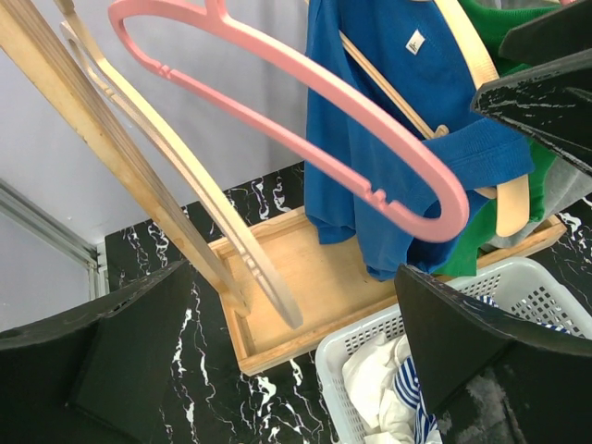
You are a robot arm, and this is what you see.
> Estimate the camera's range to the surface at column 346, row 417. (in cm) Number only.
44.7
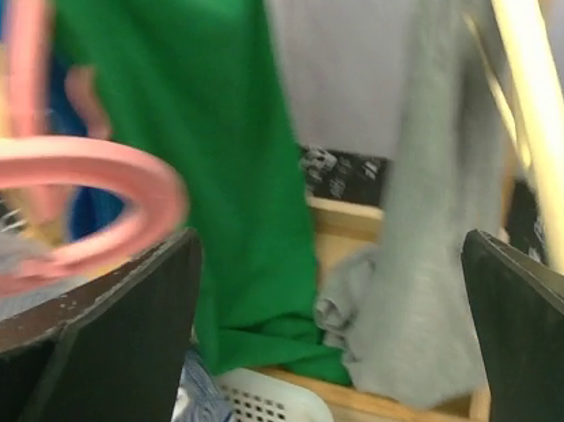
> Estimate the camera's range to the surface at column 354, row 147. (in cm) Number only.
77.5
